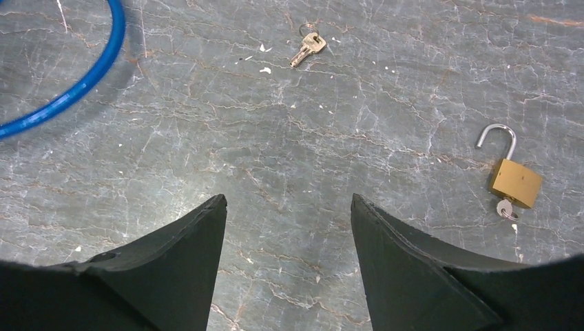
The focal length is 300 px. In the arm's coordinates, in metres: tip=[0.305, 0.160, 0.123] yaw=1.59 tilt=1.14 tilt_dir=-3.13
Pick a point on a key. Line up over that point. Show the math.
Key: at (313, 43)
Spot straight below the gripper: (288, 219)
Gap right in the image ≈ 0.024 m
Gap up in the image ≈ 0.172 m
Image right, in the arm's axes = (cos(yaw), sin(yaw)) = (cos(1.59), sin(1.59)) = (-0.019, 1.000)
Image up, in the arm's axes = (-sin(yaw), cos(yaw)) = (-1.000, -0.019)
Move = gap right * image right + gap up * image up = 0.024 * (-0.019, 1.000) + 0.172 * (-1.000, -0.019) = (-0.172, 0.021) m
Target = tip + move = (0.305, 0.160) + (-0.172, 0.021) = (0.133, 0.181) m
Length of the move = sqrt((-0.172)^2 + 0.021^2) = 0.173 m
Lined up before the move (within 0.02 m)? 0.173 >= 0.02, so no
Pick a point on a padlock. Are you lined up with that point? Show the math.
Padlock: at (516, 183)
Spot straight below the gripper: (288, 219)
Gap right in the image ≈ 0.197 m
Gap up in the image ≈ 0.028 m
Image right, in the arm's axes = (cos(yaw), sin(yaw)) = (cos(1.59), sin(1.59)) = (-0.019, 1.000)
Image up, in the arm's axes = (-sin(yaw), cos(yaw)) = (-1.000, -0.019)
Move = gap right * image right + gap up * image up = 0.197 * (-0.019, 1.000) + 0.028 * (-1.000, -0.019) = (-0.032, 0.196) m
Target = tip + move = (0.305, 0.160) + (-0.032, 0.196) = (0.273, 0.356) m
Length of the move = sqrt((-0.032)^2 + 0.196^2) = 0.199 m
Lined up (within 0.02 m)? 0.199 >= 0.02, so no
